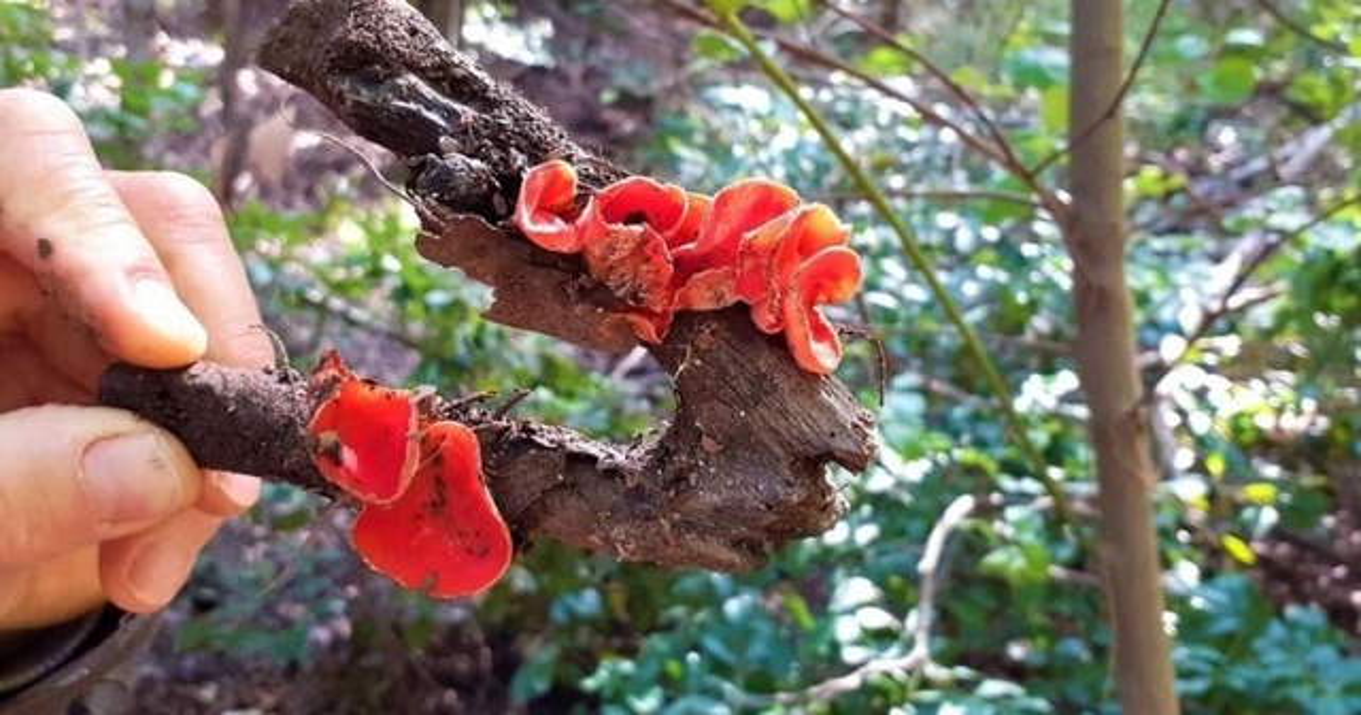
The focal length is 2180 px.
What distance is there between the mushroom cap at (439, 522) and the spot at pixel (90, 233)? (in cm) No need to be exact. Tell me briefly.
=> Estimated: 11cm.
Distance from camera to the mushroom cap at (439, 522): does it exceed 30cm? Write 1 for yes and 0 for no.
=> 1
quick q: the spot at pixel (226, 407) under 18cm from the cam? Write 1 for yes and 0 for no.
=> 0
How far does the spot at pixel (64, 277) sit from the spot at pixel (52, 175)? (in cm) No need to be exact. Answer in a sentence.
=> I get 3cm.
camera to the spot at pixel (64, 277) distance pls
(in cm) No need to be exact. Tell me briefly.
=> 44cm or so.
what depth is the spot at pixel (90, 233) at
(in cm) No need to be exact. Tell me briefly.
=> 45cm, roughly.
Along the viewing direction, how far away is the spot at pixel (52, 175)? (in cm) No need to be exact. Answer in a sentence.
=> The depth is 45cm.
